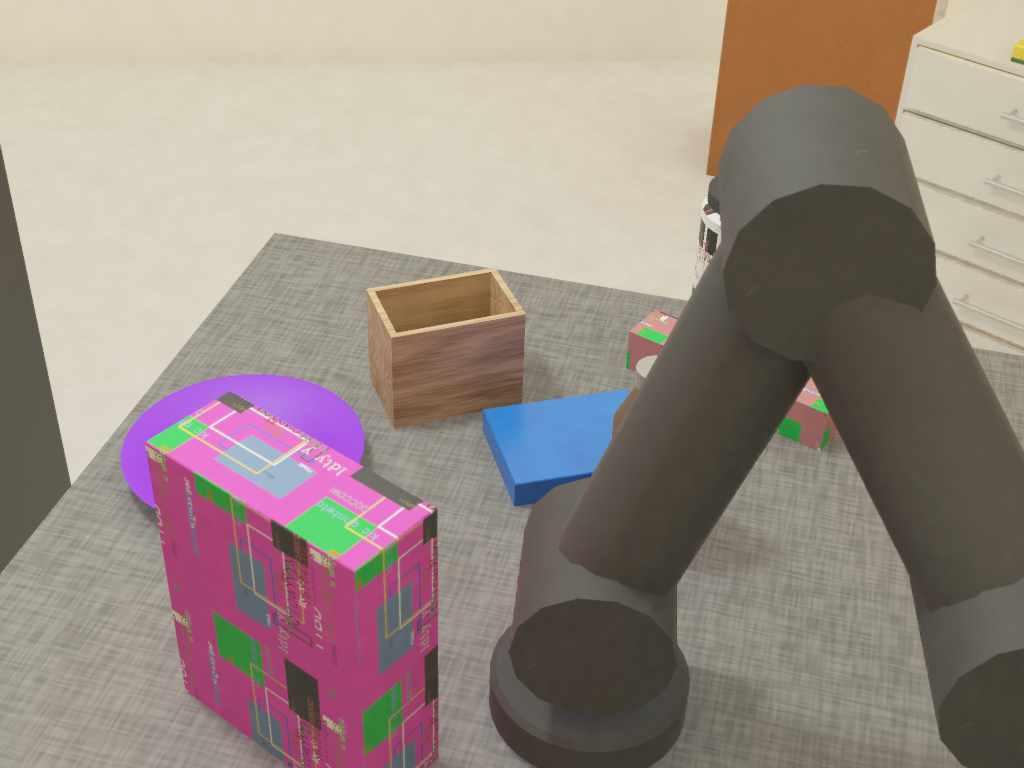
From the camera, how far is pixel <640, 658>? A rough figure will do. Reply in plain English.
796 millimeters from the camera.

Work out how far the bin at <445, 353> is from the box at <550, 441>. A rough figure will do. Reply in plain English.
~108 millimeters

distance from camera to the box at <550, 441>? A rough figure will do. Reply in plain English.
The depth is 1081 millimeters.

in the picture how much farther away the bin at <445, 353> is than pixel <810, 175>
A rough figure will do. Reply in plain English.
Around 478 millimeters, I think.

